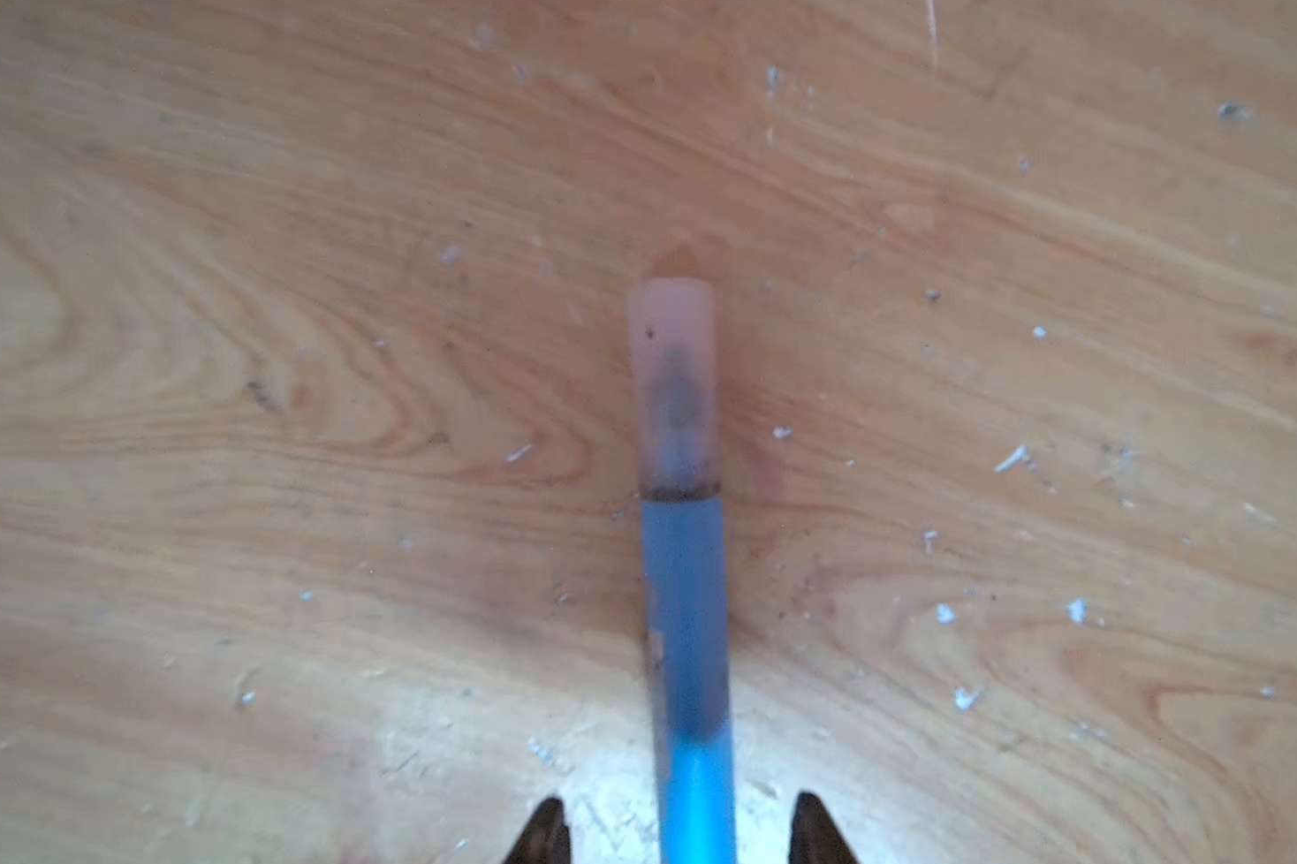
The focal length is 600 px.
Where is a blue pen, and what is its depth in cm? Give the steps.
Position in the image: (690, 667)
Edge pixels: (646, 651), (727, 648)
Span in pixels = sqrt((727 - 646)**2 + (651 - 648)**2) = 81 px
Real span ~ 1.5 cm
Depth = focal length * real span / span in pixels = 600 * 1.5 / 81 = 11.1 cm
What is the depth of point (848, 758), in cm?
12.6
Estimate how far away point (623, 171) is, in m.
0.11
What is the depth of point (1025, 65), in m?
0.11
